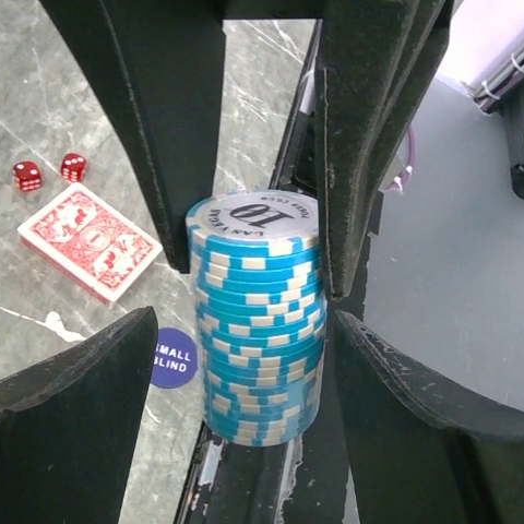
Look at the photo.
How far should the end effector advance along its axis to be level with the red-backed card deck, in inches?
=> 6.6 inches
sideways move needed to align with the red-backed card deck, in inches?
=> Left 5.4 inches
